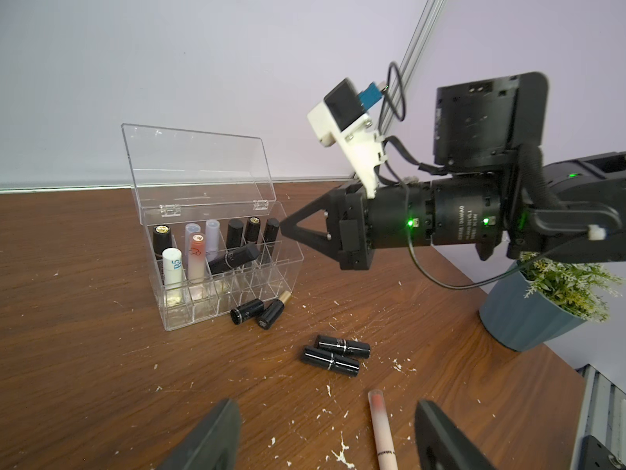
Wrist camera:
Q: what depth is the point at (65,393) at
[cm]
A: roughly 24.1cm
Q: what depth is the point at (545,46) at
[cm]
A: roughly 50.3cm
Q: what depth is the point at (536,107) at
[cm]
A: roughly 18.0cm
